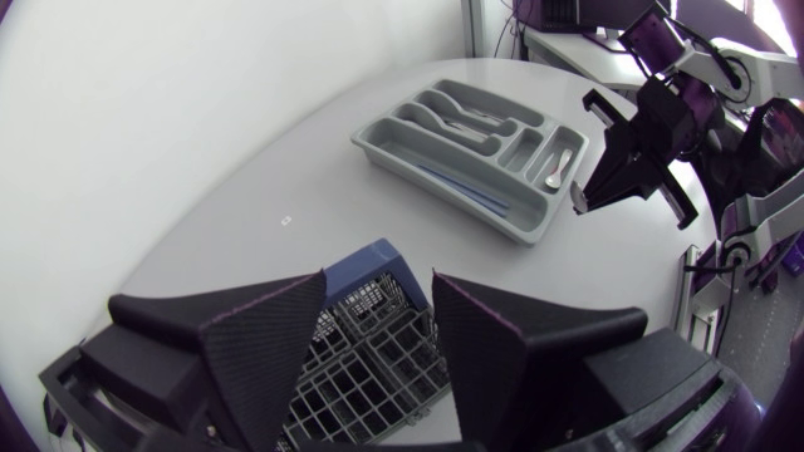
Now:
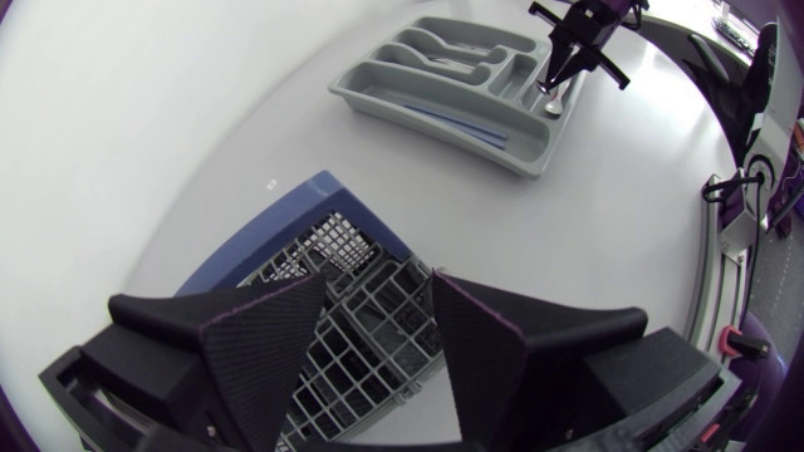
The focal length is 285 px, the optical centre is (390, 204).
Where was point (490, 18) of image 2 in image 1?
[504, 85]
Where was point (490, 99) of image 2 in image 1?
[498, 171]
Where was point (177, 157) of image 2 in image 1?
[191, 175]
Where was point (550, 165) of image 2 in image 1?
[545, 234]
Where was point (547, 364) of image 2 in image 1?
on the gripper
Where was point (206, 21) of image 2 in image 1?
[240, 48]
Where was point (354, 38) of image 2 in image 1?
[375, 88]
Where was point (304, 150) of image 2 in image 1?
[319, 193]
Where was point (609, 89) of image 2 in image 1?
hidden
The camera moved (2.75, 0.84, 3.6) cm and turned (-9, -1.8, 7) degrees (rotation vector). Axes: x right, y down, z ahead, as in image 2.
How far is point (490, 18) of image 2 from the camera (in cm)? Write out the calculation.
Same point in image 1: (504, 85)
Lens distortion: too large to triangulate
Depth by eye ≈ 55.1 cm
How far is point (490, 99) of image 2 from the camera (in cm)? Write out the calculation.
Same point in image 1: (498, 171)
Lens distortion: too large to triangulate
Depth by eye ≈ 34.5 cm
